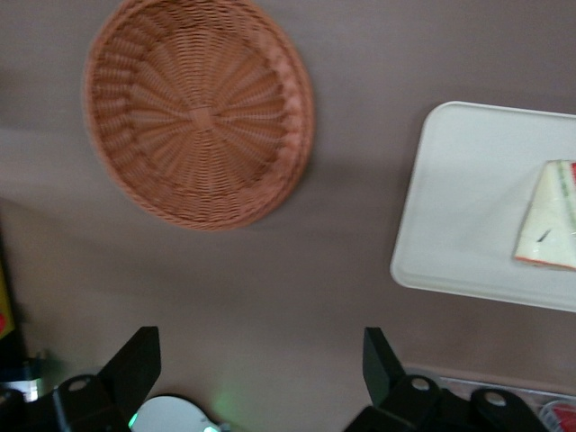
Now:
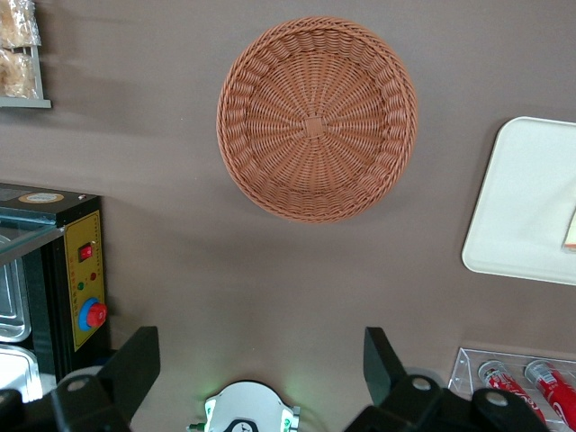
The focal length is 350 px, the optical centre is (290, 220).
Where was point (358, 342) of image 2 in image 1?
[283, 359]
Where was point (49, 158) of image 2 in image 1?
out of view
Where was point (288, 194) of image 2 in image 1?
[183, 197]
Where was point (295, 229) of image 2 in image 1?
[200, 234]
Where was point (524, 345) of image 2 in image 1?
[472, 369]
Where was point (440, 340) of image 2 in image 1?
hidden
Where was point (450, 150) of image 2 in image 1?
[369, 143]
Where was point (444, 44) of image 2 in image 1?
[351, 12]
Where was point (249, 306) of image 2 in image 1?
[162, 317]
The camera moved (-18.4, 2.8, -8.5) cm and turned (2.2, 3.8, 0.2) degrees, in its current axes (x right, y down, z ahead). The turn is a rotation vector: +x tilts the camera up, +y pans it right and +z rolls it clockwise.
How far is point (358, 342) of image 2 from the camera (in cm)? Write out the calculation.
Match in image 1: (283, 359)
Lens distortion: small
Without the rotation = (283, 359) rotated by (-2.2, -3.8, -0.2) degrees = (260, 375)
Parallax in x = 260 - 358 = -98 px
Pixels from centre = 260 - 290 = -30 px
Depth = (focal length * move right - pixels from centre * move ahead) / parallax = (350 * (-18.4) - (-30) * (-8.5)) / (-98) = (-6440 - 255) / (-98) = -6695 / (-98) = 68.3 cm
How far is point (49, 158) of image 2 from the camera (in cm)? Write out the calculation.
Match in image 1: out of view, so can't triangulate
Estimated depth ≈ 60.6 cm
